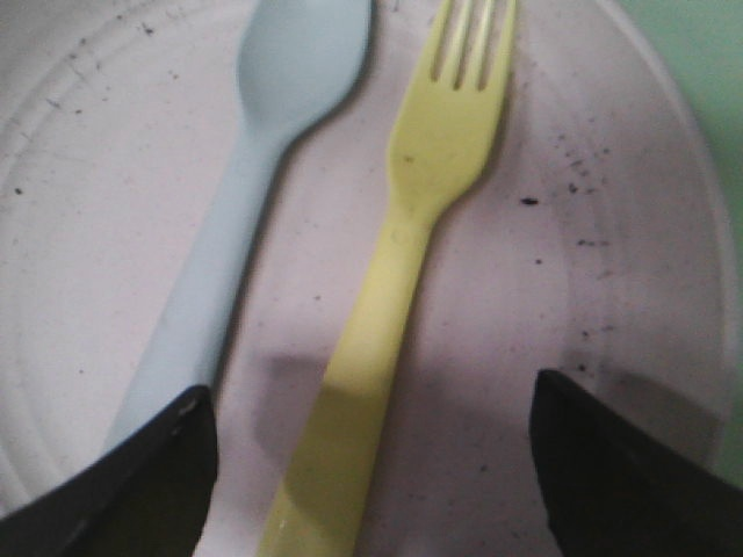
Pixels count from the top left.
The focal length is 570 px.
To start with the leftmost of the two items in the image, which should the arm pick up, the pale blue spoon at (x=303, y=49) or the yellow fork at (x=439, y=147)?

the pale blue spoon

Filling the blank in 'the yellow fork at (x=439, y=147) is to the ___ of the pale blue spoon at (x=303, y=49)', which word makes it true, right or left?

right

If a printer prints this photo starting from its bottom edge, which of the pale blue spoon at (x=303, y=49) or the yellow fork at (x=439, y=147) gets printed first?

the yellow fork

